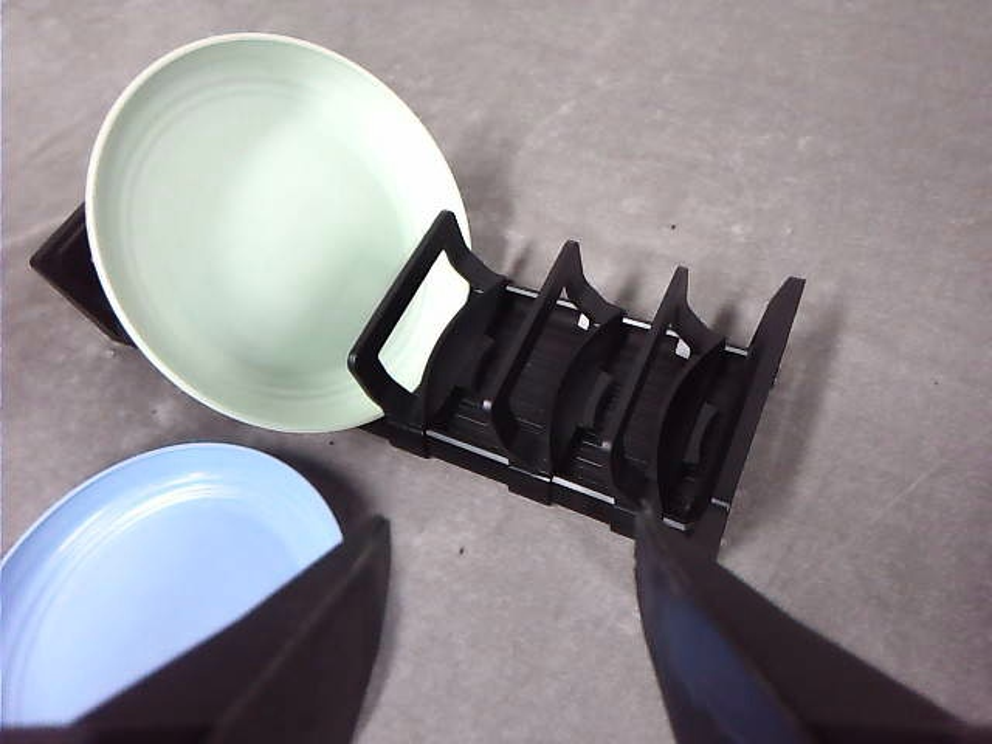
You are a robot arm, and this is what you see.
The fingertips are 22.2 centimeters off the table.
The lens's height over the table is 34.2 centimeters.
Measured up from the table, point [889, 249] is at 0.0 centimeters.
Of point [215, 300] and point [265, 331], point [265, 331] is lower.
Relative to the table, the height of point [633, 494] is 3.0 centimeters.
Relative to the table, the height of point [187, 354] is 9.7 centimeters.
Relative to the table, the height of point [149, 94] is 16.5 centimeters.
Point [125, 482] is 2.1 centimeters above the table.
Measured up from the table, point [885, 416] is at 0.0 centimeters.
